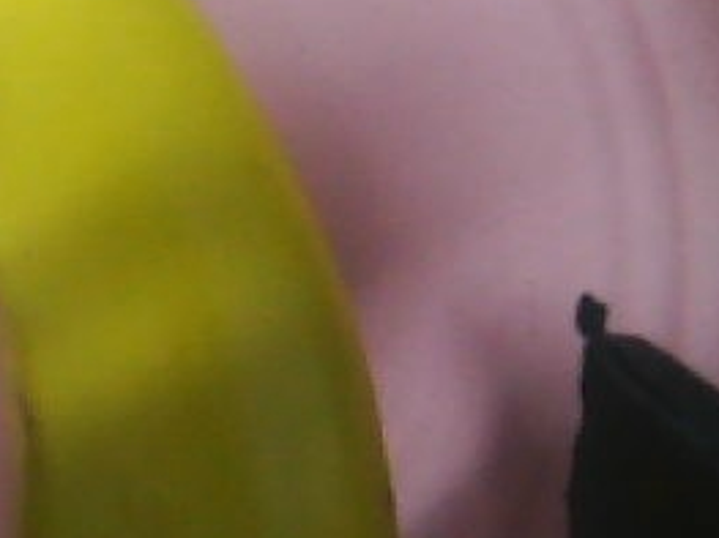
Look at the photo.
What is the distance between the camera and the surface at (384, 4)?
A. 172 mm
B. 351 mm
A
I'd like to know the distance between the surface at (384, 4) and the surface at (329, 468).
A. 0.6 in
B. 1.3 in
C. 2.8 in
C
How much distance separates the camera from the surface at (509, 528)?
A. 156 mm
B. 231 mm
A
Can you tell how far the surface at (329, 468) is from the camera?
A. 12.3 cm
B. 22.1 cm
A
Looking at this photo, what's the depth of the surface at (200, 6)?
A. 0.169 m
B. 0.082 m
A
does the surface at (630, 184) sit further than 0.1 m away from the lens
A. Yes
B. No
A
